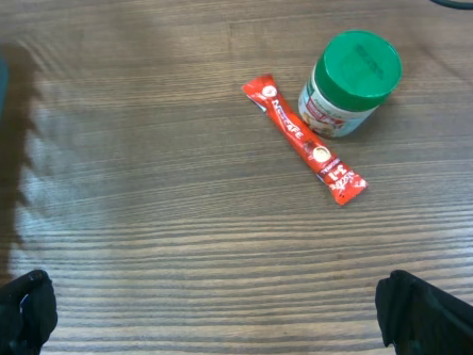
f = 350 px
Q1. What's the z-distance of the green cap from the camera? A rough figure will do.
A1. Around 28cm.

Q2. Wider than 15cm? I mean the green cap.
A2. No.

